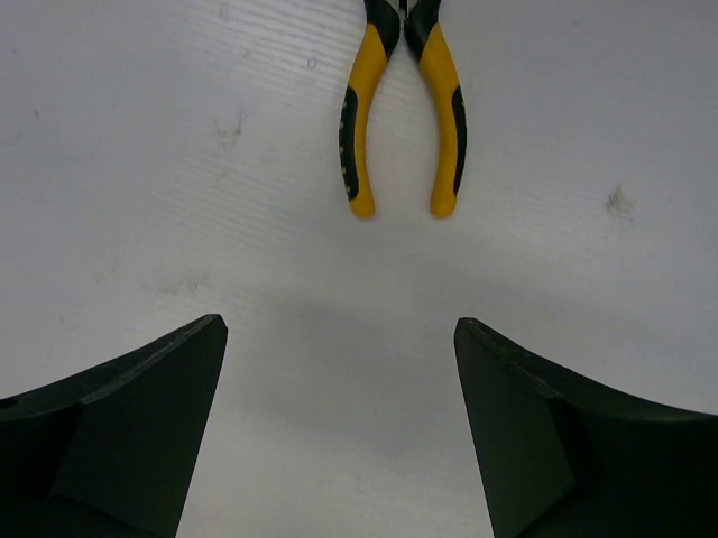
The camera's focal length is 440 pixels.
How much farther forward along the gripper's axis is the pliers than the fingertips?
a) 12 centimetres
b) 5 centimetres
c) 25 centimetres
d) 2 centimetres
a
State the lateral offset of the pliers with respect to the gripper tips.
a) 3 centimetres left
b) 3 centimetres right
b
